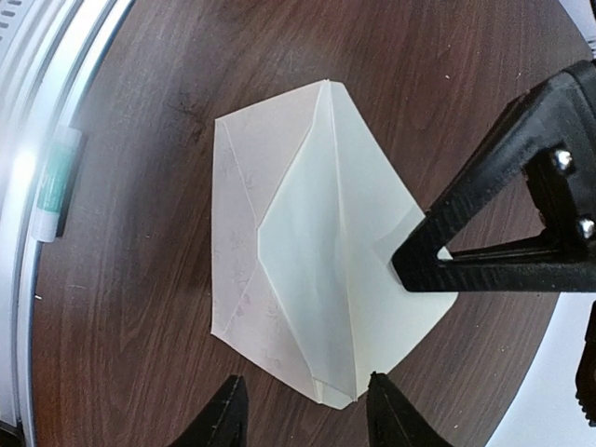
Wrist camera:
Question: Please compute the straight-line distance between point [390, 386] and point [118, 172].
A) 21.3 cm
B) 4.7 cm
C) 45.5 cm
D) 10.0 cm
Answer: A) 21.3 cm

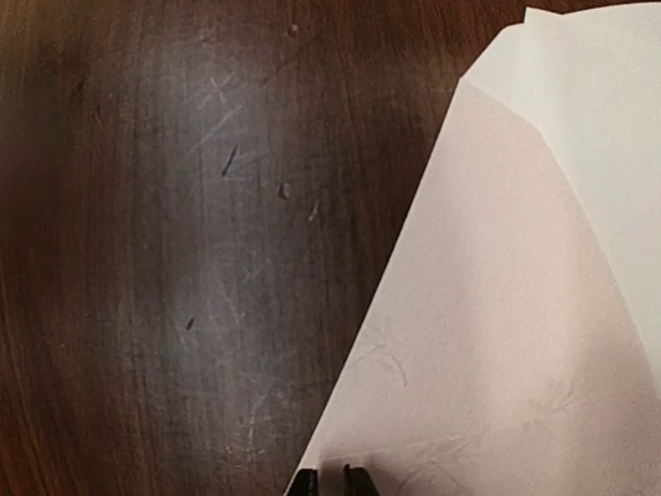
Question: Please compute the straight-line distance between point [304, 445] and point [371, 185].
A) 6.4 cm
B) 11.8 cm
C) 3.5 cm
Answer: A) 6.4 cm

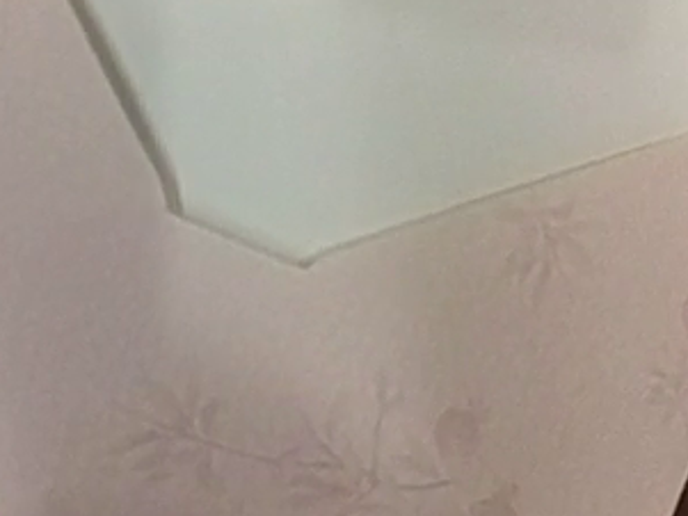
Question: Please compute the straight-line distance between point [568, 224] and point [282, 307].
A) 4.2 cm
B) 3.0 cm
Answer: A) 4.2 cm

